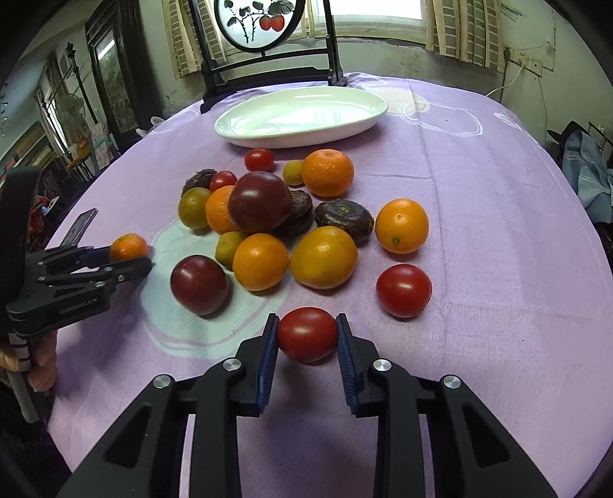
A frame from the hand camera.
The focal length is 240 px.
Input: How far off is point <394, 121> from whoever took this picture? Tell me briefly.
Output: Approximately 11.5 inches.
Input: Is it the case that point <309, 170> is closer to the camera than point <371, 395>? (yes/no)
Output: No.
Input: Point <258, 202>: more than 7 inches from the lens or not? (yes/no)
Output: No.
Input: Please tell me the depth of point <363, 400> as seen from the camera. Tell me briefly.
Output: Around 2.5 inches.
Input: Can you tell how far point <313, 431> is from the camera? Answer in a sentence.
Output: Point <313, 431> sits about 3.9 inches away.
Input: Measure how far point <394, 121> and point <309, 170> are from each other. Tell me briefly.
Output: Somewhere around 8.3 inches.
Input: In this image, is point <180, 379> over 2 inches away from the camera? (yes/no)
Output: Yes.
